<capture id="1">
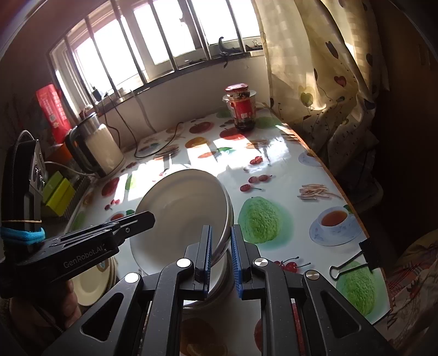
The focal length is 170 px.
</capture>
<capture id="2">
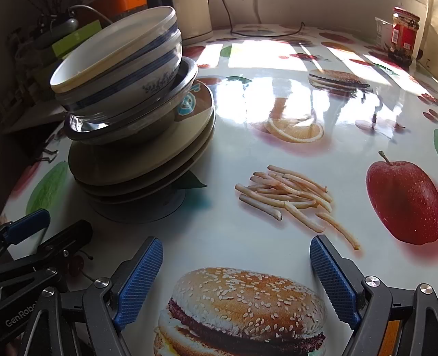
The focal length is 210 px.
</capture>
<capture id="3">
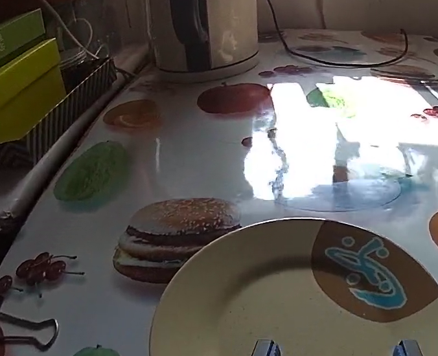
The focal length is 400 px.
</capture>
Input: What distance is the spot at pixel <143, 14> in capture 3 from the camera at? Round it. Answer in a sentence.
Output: The spot at pixel <143, 14> in capture 3 sits about 72 centimeters away.
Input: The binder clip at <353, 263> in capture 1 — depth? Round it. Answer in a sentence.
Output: That's 16 centimeters.
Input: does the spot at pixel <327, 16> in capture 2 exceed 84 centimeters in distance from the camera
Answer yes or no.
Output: no
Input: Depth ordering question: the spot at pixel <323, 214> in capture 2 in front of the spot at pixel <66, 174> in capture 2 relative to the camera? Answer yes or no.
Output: yes
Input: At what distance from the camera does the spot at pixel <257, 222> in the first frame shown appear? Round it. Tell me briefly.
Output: Somewhere near 27 centimeters.
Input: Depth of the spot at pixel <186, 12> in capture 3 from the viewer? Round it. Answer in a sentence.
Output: It's roughly 40 centimeters from the lens.
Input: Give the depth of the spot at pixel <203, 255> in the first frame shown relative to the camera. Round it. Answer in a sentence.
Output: It's 9 centimeters away.
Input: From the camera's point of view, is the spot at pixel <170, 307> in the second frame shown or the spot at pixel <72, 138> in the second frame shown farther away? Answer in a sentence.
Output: The spot at pixel <72, 138> in the second frame shown is further.
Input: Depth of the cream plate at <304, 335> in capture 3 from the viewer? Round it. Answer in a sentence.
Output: It's 18 centimeters away.
